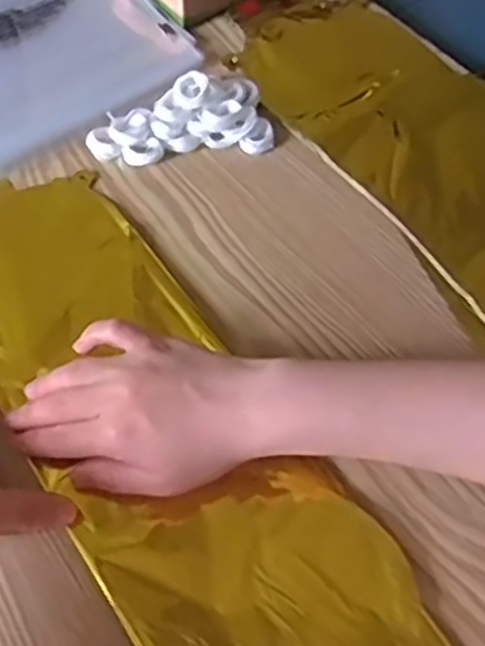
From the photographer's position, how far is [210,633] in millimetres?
404

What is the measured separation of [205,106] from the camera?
0.560 meters

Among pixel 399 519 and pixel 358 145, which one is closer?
pixel 399 519

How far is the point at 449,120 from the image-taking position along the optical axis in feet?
1.907

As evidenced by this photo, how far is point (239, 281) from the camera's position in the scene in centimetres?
51.2

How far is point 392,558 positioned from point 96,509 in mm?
158

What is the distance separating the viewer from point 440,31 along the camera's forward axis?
0.701m

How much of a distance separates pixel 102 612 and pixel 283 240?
25.4 cm

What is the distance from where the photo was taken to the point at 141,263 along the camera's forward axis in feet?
1.659

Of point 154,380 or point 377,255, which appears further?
point 377,255

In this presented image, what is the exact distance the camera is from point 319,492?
444 millimetres

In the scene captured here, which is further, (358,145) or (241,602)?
(358,145)

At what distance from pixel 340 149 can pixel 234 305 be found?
15.0 cm

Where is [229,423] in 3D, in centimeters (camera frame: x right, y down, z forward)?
(-0.8, 5.0, 41.1)

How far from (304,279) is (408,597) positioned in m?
0.194

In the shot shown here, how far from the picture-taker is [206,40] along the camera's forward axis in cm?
61.9

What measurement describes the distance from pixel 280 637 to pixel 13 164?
35.4 cm

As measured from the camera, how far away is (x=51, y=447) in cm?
43.3

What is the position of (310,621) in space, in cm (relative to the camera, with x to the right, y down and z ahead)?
(3.2, 14.6, 41.2)

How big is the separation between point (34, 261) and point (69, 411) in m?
0.127

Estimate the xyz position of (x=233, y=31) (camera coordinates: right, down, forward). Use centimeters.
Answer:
(-0.7, -23.4, 61.9)
